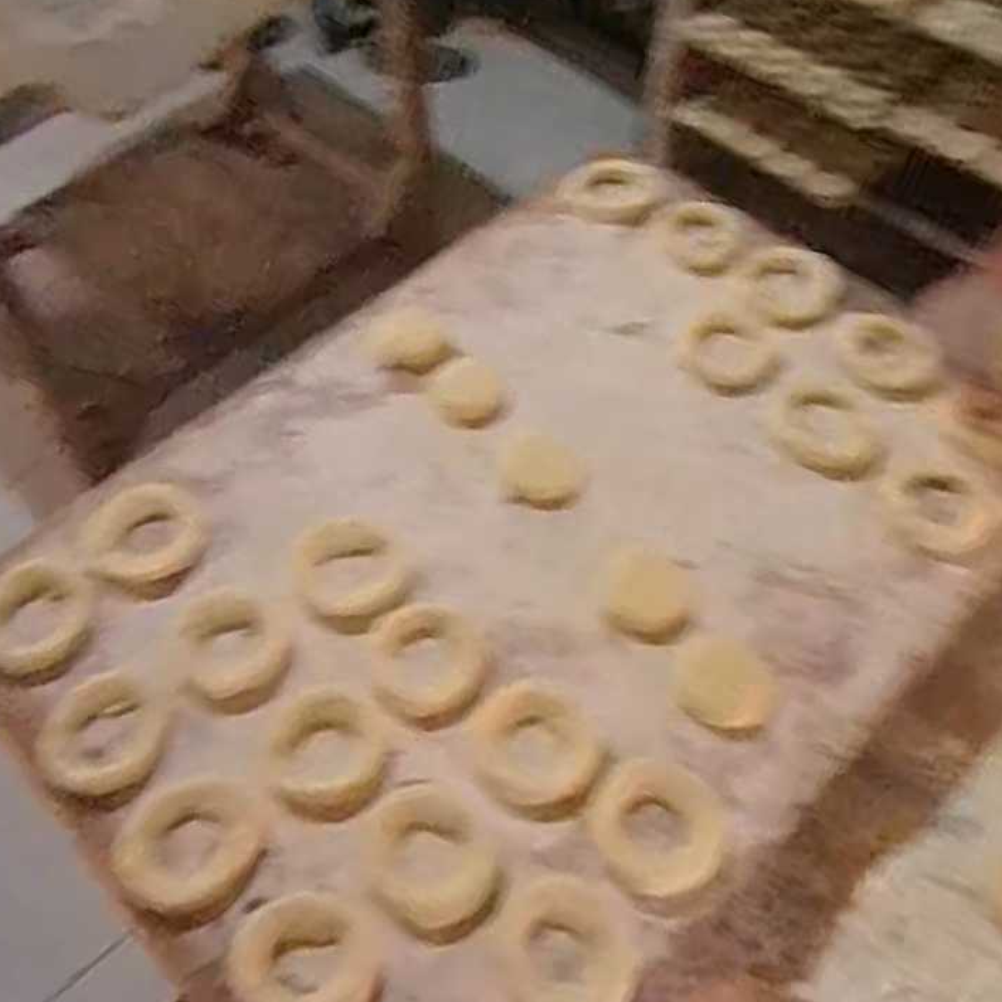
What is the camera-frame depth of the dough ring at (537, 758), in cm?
52.3
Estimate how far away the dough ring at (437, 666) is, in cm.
55.6
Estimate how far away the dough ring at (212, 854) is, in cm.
49.7
